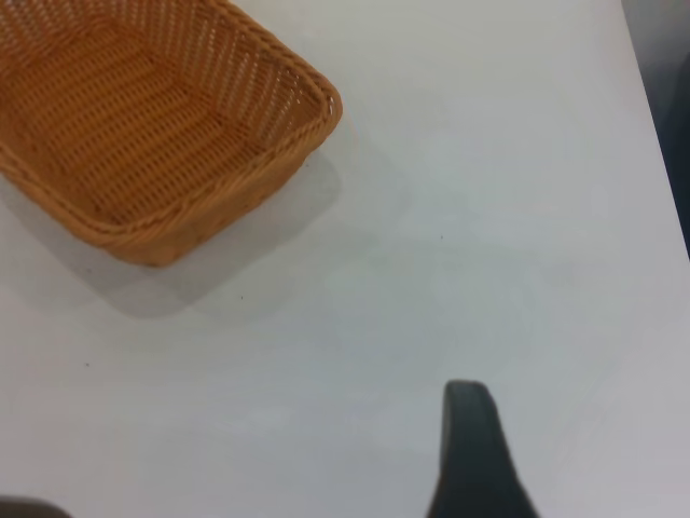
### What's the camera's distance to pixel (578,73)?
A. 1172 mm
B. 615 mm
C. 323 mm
B

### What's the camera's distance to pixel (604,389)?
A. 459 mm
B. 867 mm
A

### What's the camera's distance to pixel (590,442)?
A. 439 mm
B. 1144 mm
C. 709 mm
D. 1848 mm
A

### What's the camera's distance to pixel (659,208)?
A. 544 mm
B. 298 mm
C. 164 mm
A

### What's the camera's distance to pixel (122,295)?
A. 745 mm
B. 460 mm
B

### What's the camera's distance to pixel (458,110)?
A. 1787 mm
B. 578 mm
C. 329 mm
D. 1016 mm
B

